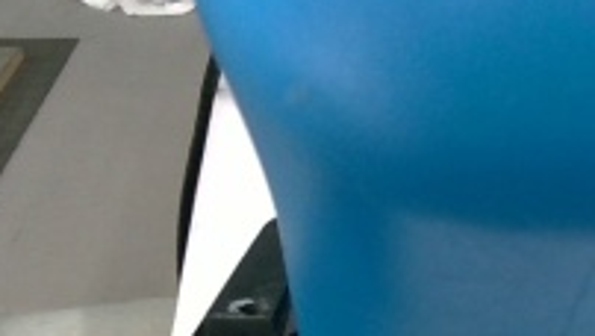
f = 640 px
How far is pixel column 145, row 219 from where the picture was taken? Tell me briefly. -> In camera coordinates, pixel column 145, row 219 has a depth of 4.4 ft.
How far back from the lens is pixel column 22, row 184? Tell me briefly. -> The range from the camera to pixel column 22, row 184 is 4.8 ft.
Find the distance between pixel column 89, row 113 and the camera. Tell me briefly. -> The depth of pixel column 89, row 113 is 5.3 ft.
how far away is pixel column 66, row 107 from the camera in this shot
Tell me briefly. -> The camera sees pixel column 66, row 107 at a depth of 5.4 ft.
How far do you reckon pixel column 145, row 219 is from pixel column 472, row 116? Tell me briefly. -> From pixel column 145, row 219 to pixel column 472, row 116 it is 4.4 ft.
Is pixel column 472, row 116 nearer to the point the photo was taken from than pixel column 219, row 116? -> Yep
